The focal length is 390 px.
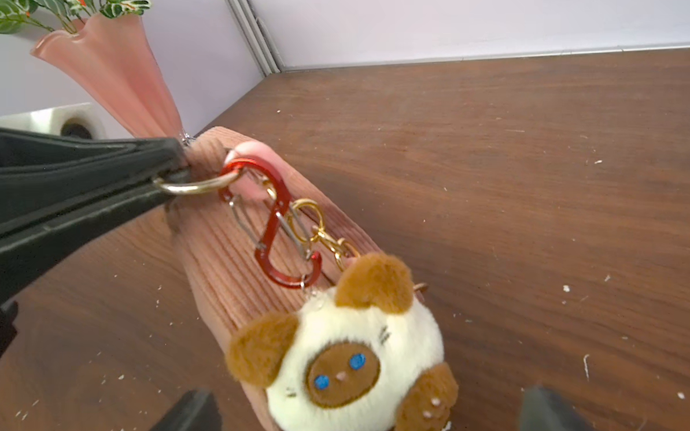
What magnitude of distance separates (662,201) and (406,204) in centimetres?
21.7

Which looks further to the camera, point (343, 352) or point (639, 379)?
point (639, 379)

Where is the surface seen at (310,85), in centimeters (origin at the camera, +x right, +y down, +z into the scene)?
(-6.7, -24.7, 76.4)

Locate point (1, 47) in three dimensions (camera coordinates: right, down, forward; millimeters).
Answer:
(-495, -229, 560)

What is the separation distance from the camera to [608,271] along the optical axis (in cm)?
27.3

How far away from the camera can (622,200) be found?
306mm

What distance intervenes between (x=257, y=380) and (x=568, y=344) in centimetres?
21.2

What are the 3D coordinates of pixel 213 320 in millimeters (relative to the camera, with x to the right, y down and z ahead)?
(-50, 37, 154)

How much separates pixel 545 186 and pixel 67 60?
616 mm

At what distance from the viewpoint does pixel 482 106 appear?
48.6 cm

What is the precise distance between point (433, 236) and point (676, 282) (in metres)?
0.179

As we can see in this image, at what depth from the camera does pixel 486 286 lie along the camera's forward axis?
0.310 m

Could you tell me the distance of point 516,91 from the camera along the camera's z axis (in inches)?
18.84

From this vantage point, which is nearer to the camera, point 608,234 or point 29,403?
point 608,234

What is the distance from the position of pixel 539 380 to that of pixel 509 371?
18 mm

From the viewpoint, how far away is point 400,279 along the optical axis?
134mm

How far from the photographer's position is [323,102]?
685 mm

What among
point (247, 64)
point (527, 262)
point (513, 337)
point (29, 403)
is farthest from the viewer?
point (247, 64)

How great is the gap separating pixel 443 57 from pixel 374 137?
0.621 feet

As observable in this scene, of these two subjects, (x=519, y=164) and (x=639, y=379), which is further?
(x=519, y=164)

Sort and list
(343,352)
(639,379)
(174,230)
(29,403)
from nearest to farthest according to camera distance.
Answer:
(343,352)
(174,230)
(639,379)
(29,403)

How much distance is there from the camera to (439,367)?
138 millimetres

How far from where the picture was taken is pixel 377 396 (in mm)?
133
